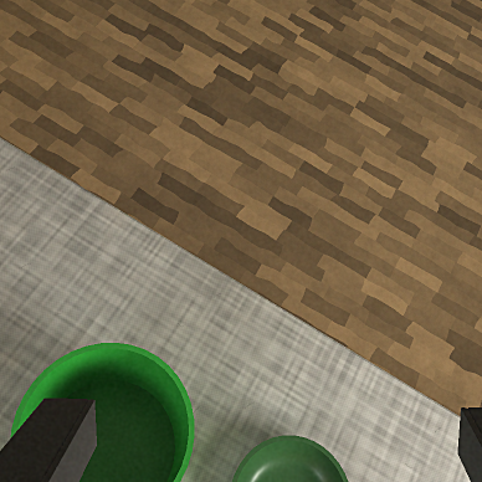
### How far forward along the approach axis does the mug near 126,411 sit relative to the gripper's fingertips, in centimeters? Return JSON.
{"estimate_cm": 24.9}

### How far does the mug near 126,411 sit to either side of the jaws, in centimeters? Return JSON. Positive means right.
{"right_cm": -9.7}

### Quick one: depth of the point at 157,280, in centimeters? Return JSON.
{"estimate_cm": 43.9}

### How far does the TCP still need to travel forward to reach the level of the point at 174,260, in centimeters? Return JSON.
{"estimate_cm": 32.5}

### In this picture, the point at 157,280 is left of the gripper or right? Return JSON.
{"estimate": "left"}

